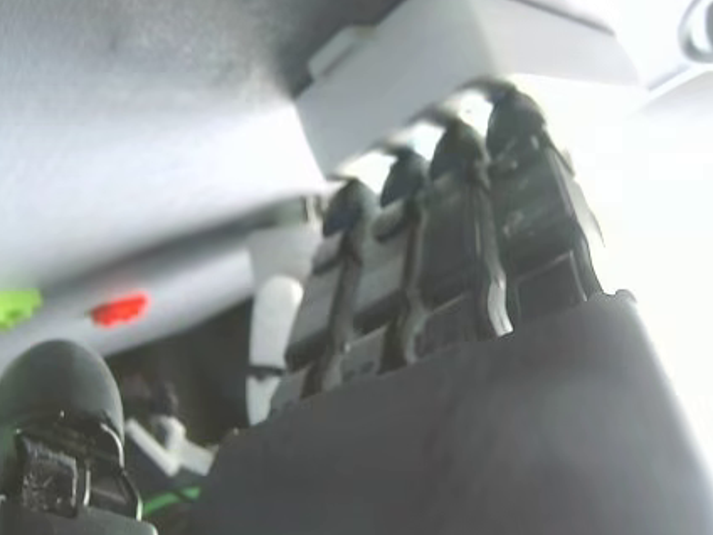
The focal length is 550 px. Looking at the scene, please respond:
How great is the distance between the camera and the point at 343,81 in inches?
6.75

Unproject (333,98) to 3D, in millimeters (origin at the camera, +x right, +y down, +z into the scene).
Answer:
(-7, -53, 175)

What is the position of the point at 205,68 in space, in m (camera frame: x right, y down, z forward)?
(-0.041, -0.054, 0.151)

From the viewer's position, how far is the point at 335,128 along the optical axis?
0.175 meters

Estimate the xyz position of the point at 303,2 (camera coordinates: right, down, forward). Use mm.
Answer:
(-13, -66, 141)

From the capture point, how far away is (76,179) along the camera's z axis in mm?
183

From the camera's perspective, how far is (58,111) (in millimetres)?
141

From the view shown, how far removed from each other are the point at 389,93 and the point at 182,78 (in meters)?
0.058

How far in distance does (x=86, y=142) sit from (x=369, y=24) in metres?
0.090

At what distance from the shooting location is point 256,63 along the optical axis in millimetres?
160

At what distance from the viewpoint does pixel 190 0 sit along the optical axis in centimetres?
12.2

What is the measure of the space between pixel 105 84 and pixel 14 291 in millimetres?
182

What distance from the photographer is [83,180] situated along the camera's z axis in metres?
0.185

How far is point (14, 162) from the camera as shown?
0.510ft

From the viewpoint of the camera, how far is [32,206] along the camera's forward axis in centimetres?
18.7
